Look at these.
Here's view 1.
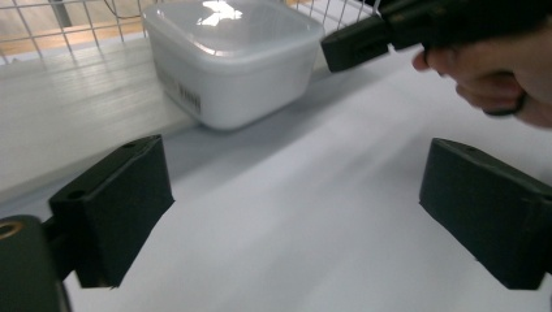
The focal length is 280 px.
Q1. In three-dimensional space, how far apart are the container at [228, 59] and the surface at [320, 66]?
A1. 16.4 centimeters

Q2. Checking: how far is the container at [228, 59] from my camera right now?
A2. 18.3 centimeters

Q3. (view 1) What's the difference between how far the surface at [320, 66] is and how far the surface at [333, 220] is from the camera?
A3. 12.2 centimeters

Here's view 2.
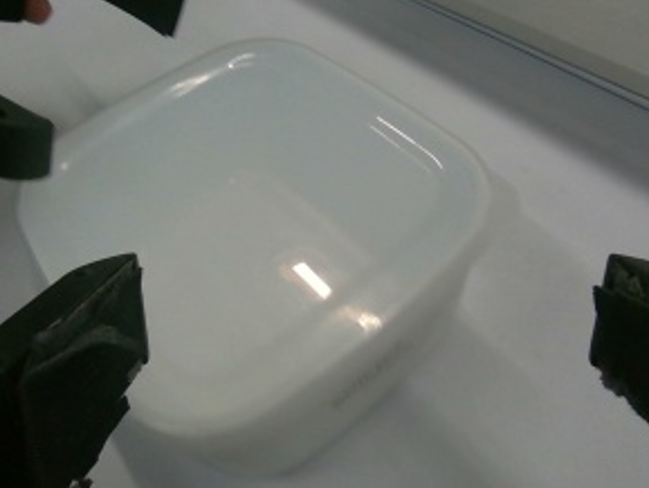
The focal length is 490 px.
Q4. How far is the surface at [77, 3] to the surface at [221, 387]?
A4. 32.0 centimeters

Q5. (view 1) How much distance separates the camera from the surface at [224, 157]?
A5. 22.6 centimeters

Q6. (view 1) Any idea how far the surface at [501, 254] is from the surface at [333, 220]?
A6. 13.1 centimeters

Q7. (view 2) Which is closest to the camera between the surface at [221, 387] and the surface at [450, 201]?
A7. the surface at [221, 387]

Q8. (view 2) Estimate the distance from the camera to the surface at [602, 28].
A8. 22.6 centimeters

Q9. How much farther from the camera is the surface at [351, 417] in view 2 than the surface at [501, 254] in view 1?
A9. 9.3 centimeters

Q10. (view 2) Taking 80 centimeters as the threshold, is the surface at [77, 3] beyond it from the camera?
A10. no

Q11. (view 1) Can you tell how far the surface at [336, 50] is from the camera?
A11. 18.2 centimeters

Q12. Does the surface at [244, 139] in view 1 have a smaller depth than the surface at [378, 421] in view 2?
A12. no

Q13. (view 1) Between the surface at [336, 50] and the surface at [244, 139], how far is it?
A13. 10.6 centimeters

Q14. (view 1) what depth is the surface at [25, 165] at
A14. 17.9 centimeters

